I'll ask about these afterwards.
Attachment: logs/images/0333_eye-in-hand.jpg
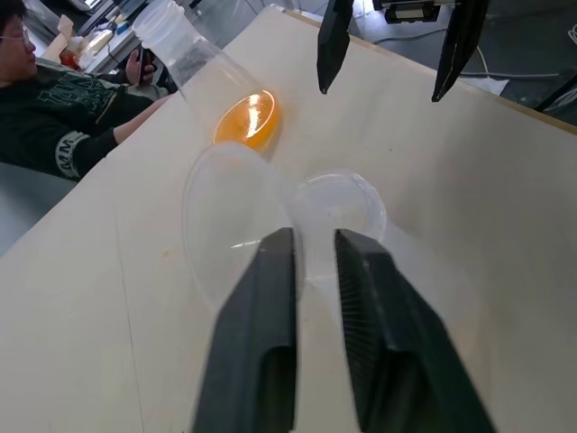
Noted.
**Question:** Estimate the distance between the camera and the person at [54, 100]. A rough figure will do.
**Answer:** 35 inches

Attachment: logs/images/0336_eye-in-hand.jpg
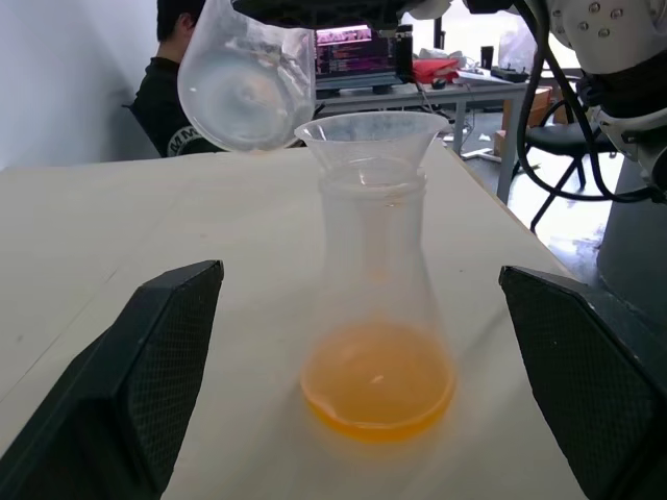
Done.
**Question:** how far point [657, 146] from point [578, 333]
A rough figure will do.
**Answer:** 11 inches

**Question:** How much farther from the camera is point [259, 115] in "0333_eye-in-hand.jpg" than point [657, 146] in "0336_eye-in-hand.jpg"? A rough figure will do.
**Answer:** 5 inches

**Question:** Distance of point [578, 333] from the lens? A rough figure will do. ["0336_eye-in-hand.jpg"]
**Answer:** 3 inches

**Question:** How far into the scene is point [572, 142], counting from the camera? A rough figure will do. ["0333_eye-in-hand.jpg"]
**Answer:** 9 inches

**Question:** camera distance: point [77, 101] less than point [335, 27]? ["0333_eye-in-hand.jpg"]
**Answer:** no

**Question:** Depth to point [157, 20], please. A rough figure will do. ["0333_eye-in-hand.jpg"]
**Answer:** 11 inches

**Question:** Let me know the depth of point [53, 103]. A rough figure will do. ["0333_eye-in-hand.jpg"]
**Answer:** 35 inches

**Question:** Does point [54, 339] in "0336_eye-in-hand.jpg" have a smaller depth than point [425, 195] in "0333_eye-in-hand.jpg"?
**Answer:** no

